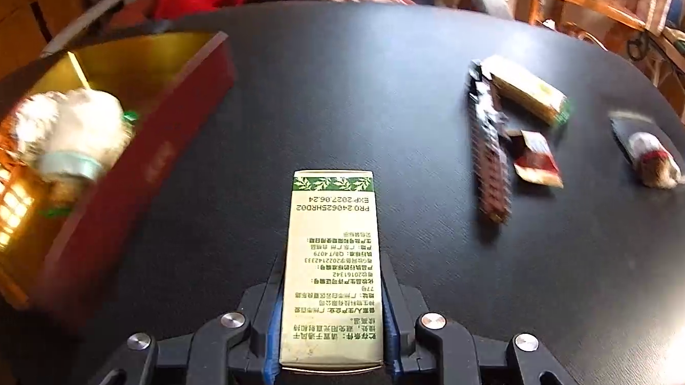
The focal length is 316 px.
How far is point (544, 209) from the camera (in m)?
0.189
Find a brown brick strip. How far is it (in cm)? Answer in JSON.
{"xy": [488, 152], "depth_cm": 20.1}
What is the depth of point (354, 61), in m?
0.311
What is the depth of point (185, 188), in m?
0.214
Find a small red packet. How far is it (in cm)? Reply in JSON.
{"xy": [537, 163], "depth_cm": 19.9}
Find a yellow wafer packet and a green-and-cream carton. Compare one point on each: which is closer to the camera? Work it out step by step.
Yellow wafer packet: at (529, 90), depth: about 24.9 cm
Green-and-cream carton: at (332, 260), depth: about 9.9 cm
Depths: 9.9 < 24.9
Answer: green-and-cream carton
